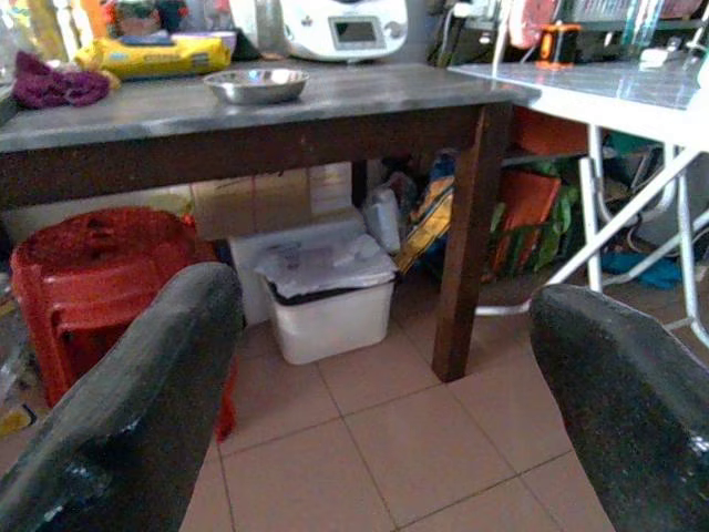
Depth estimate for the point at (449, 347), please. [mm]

1040 millimetres.

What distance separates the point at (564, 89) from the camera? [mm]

I'd estimate 742 millimetres.

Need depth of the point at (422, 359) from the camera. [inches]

Around 46.6 inches.

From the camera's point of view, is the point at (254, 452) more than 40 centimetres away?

Yes

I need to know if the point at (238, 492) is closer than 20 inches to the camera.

No

